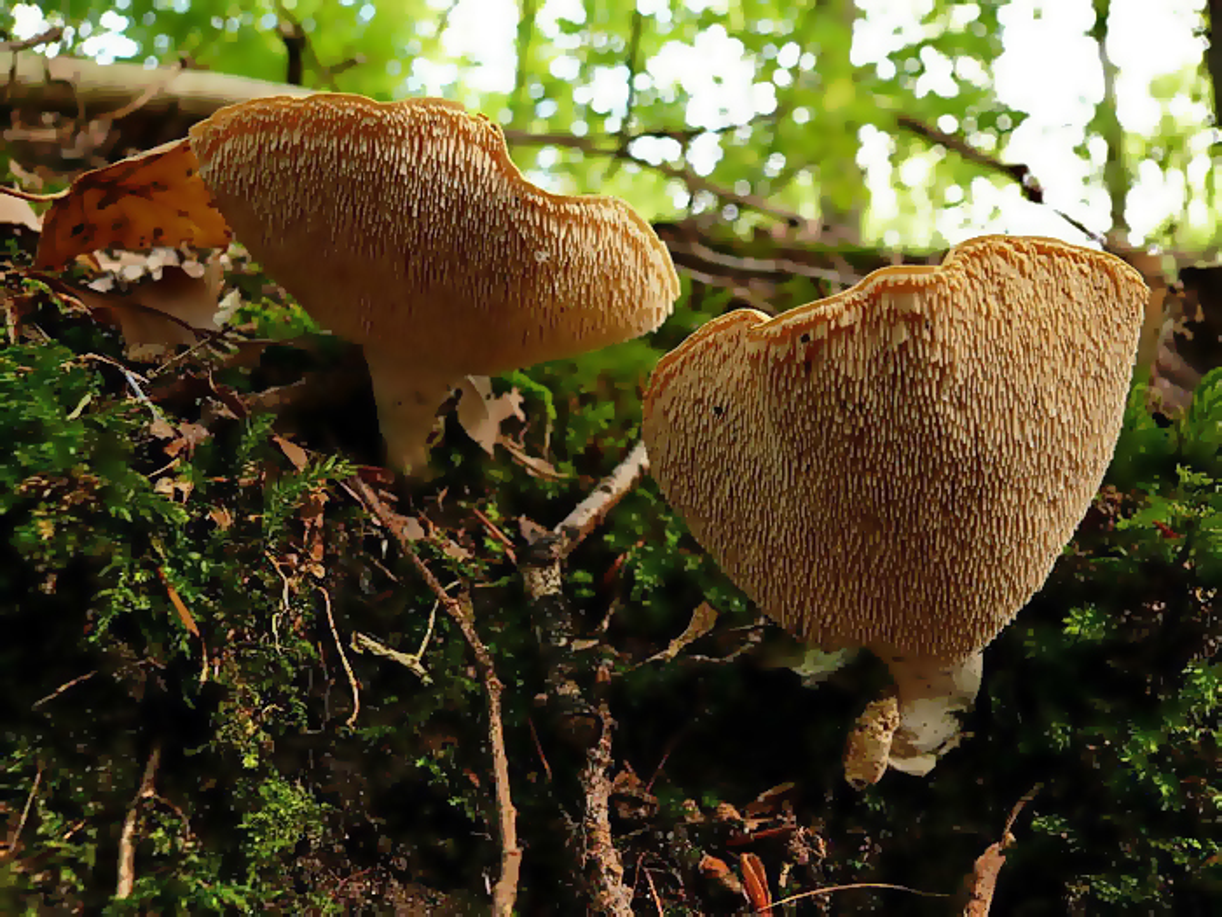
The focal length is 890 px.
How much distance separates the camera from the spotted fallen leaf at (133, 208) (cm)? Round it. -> 18 centimetres or so.
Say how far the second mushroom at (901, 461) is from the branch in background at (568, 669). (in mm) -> My estimate is 68 millimetres.
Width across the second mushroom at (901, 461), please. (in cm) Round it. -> roughly 7 centimetres
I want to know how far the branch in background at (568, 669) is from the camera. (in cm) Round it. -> The camera is 16 centimetres from the branch in background at (568, 669).
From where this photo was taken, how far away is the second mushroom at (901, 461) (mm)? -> I'd say 129 millimetres.
